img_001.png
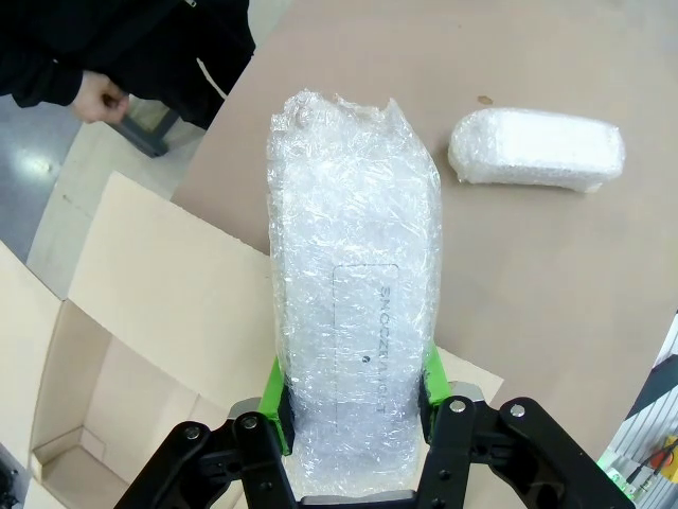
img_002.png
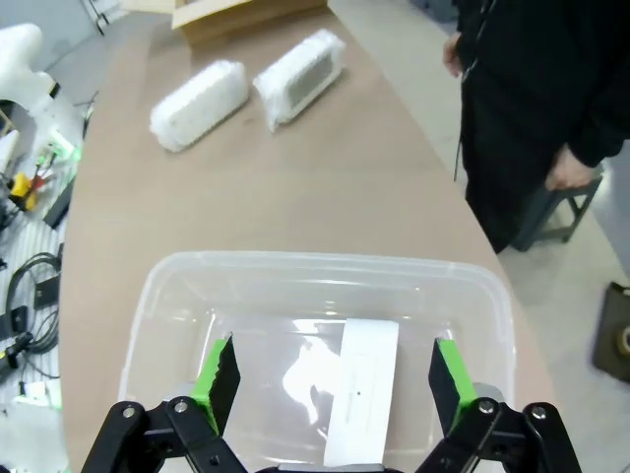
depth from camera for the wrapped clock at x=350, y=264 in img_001 Roughly 11.2 cm.
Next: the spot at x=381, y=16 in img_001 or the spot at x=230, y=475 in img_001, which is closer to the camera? The spot at x=230, y=475 in img_001.
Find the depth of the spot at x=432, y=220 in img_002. Roughly 41.8 cm.
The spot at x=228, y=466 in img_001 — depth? Roughly 9.5 cm.
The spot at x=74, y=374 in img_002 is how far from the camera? Roughly 38.6 cm.
